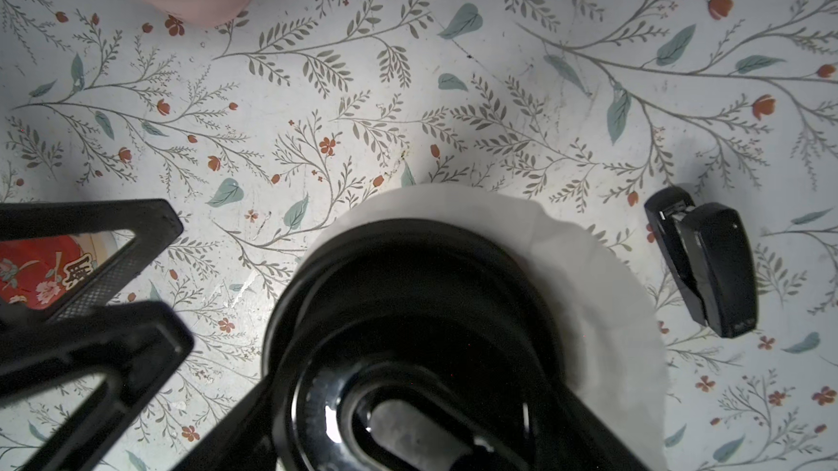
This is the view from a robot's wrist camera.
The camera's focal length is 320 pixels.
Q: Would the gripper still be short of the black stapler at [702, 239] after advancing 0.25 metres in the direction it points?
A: No.
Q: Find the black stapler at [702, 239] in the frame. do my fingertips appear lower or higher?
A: Lower.
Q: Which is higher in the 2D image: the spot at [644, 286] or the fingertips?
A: The spot at [644, 286].
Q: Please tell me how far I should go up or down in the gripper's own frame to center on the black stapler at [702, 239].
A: Down 0.021 metres.
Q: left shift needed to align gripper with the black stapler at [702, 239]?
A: No.
